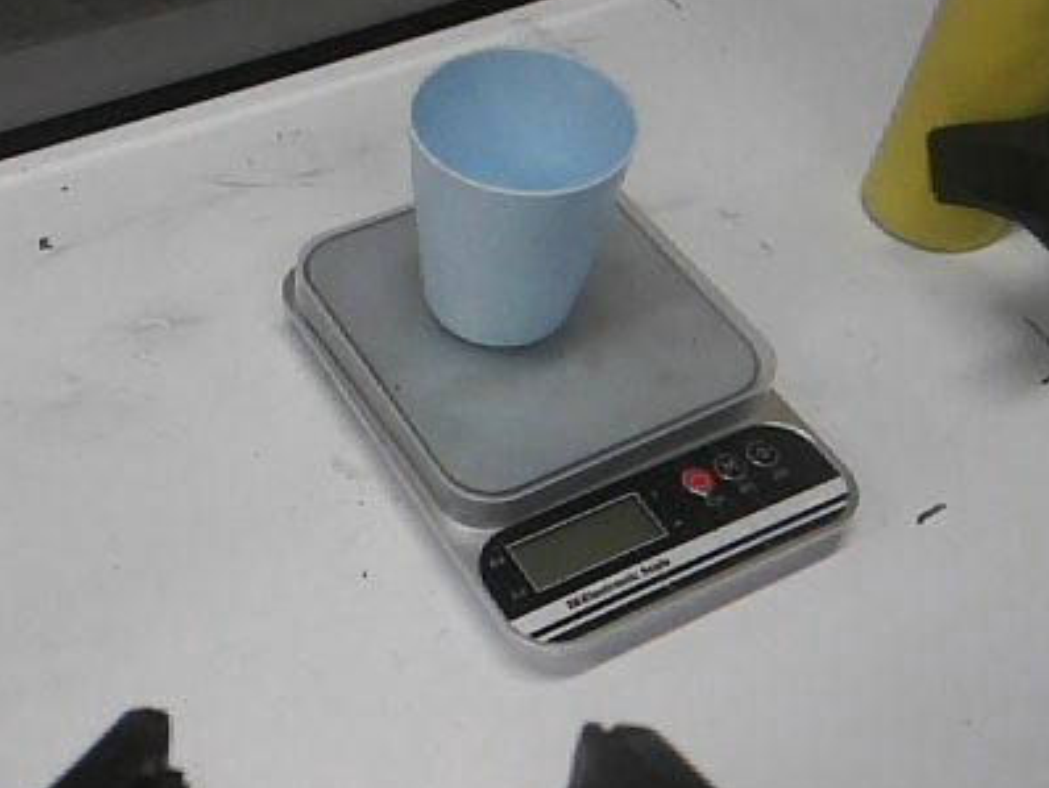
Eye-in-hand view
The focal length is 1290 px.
Operator: From the camera's view, which side of the cup faces away from the bottle at (1026, 14), right or left, so a sideways reach there won't hit the bottle at (1026, 14)?
Robot: Left
Operator: Would the centre of the photo get closer to the bottle at (1026, 14) if the bottle at (1026, 14) were nudged slightly rightward?
Robot: No
